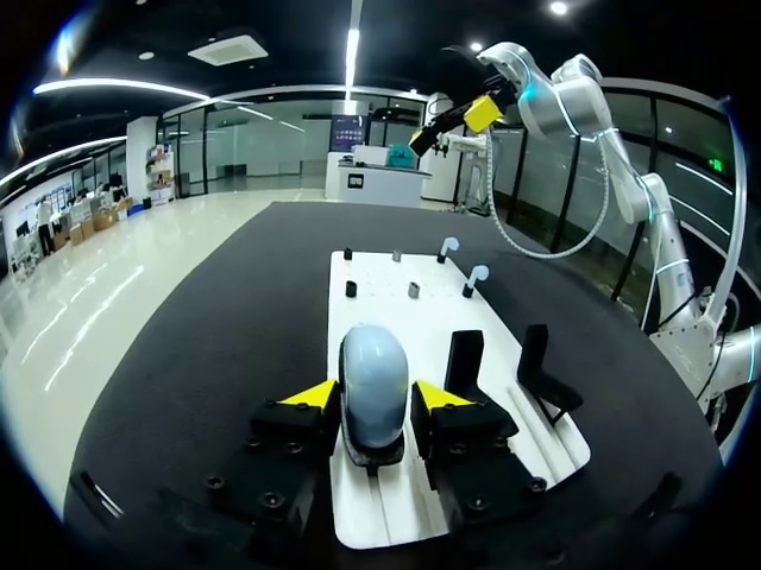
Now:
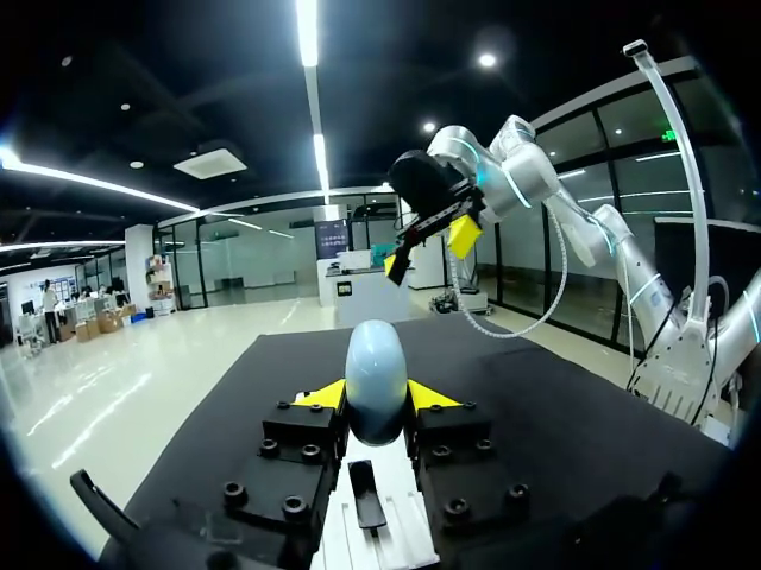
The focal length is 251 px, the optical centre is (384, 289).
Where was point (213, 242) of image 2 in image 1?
[220, 131]
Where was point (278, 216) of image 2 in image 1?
[294, 106]
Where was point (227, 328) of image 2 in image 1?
[225, 215]
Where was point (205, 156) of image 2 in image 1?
[223, 42]
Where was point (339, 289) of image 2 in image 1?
[350, 180]
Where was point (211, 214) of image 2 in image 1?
[221, 101]
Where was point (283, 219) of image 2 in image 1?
[298, 109]
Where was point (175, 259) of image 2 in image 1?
[178, 148]
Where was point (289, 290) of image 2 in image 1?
[293, 181]
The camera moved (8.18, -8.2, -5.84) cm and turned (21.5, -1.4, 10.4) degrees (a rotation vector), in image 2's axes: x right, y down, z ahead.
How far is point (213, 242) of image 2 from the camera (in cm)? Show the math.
Match in image 1: (220, 131)
Lens distortion: too large to triangulate
Depth ≈ 448.9 cm
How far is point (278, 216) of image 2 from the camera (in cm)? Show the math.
Match in image 1: (294, 106)
Lens distortion: too large to triangulate
Depth ≈ 479.5 cm
